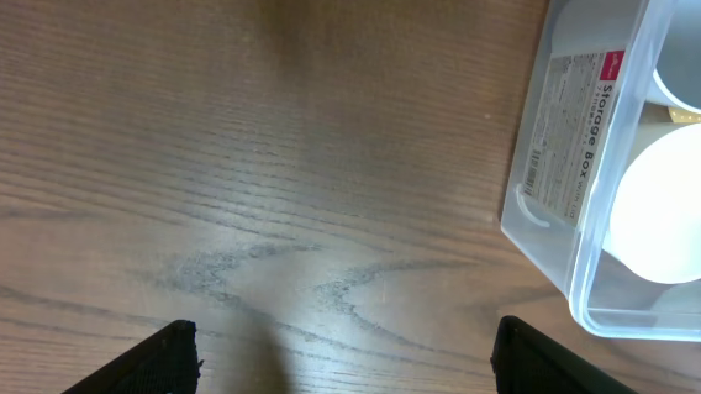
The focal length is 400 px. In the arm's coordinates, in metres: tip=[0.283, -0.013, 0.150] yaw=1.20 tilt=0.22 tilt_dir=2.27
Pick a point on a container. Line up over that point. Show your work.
Container: at (610, 9)
Spot straight below the gripper: (308, 182)
Offset right in the picture ≈ 0.133 m
Offset up in the picture ≈ 0.094 m
Picture right, in the arm's axes = (cos(yaw), sin(yaw)) = (cos(1.20), sin(1.20)) = (0.362, 0.932)
Picture up, in the arm's axes = (-sin(yaw), cos(yaw)) = (-0.932, 0.362)
Move = offset right × picture right + offset up × picture up = 0.133 × (0.362, 0.932) + 0.094 × (-0.932, 0.362) = (-0.039, 0.158) m
Target = tip + move = (0.283, -0.013) + (-0.039, 0.158) = (0.244, 0.145) m
Length of the move = √((-0.039)² + 0.158²) = 0.163 m
Lined up already (within 0.02 m)? 0.163 ≥ 0.02, so no
